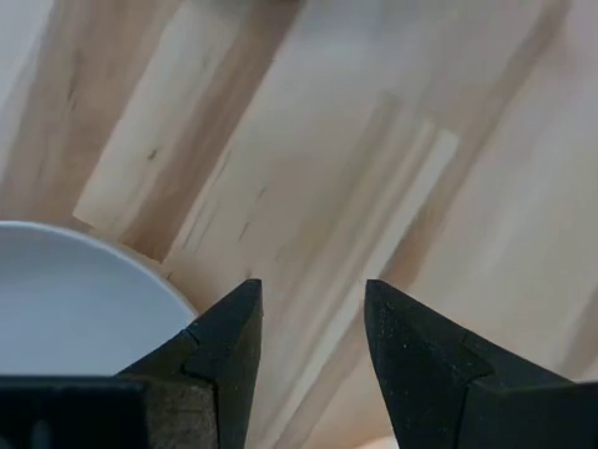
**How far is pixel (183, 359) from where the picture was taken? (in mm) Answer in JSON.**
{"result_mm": 63}

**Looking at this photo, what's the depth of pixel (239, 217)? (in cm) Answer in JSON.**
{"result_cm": 18}

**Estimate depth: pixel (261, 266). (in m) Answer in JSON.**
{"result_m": 0.18}

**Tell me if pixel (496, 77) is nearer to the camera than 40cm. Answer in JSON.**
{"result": true}

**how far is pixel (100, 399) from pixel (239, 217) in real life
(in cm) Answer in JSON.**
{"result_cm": 14}

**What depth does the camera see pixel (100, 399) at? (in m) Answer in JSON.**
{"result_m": 0.03}

